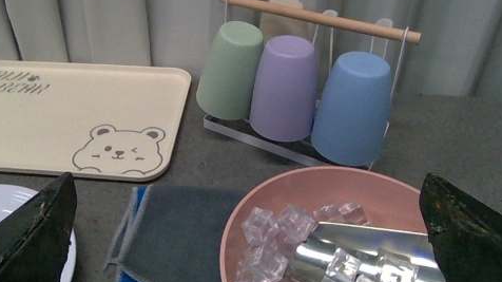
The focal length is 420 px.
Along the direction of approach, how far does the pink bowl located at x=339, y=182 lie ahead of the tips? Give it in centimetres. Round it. Approximately 21 cm.
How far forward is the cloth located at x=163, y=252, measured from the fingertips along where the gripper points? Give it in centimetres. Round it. Roughly 19 cm.
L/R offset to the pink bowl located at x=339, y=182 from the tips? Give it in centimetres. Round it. Should be 11 cm right.
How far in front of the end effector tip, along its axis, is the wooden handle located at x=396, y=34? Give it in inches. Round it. 14 in along the approach axis.
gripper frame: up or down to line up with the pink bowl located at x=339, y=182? In the gripper frame, pointing straight at the pink bowl located at x=339, y=182 requires the gripper to move down.
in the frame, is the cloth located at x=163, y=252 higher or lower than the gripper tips The cloth located at x=163, y=252 is lower in the frame.
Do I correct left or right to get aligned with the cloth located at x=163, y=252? Should be left.
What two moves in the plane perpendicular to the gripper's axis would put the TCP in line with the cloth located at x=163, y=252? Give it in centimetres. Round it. The in-plane displacement from the gripper axis to the cloth located at x=163, y=252 amounts to 5 cm left and 27 cm down.
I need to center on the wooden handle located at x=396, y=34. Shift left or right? Pretty sure it's right.
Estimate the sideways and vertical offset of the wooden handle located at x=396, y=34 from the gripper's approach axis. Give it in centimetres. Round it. The gripper should go 20 cm right and 11 cm down.
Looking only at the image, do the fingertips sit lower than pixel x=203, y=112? Yes.
